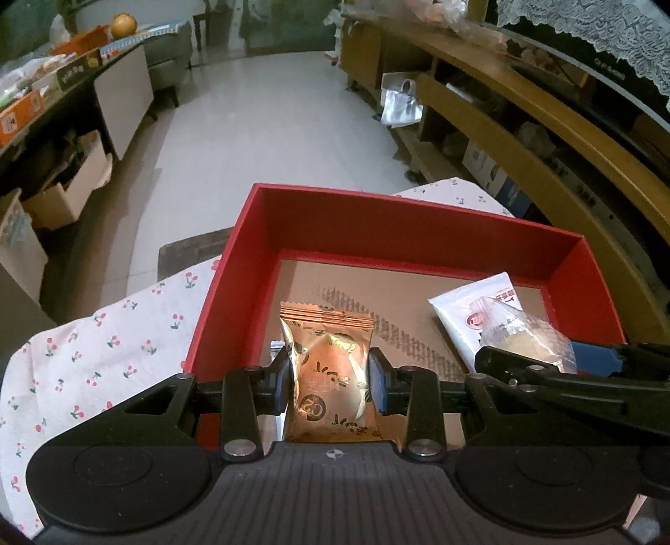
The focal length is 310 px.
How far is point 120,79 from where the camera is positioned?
640mm

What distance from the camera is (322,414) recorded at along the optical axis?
121 mm

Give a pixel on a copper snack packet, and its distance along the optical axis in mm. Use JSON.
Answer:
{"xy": [329, 369], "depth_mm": 131}

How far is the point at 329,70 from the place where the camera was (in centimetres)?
149.2

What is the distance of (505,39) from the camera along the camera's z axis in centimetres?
59.5

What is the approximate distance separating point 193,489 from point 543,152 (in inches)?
20.08

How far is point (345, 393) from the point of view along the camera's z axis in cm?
12.7

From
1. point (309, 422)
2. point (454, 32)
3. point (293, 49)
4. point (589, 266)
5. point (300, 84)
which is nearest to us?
point (309, 422)

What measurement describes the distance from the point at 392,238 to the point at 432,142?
594mm

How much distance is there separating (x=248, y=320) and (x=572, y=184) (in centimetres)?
44.7

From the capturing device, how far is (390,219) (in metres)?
0.228

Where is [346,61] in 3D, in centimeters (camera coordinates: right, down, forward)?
(5.7, -96.1, 111.6)

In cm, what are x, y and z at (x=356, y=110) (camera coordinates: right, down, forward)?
(9.0, -68.6, 111.4)

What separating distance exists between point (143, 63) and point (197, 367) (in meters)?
1.336

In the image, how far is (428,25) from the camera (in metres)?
0.660

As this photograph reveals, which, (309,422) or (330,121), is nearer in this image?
(309,422)

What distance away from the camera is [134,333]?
209mm
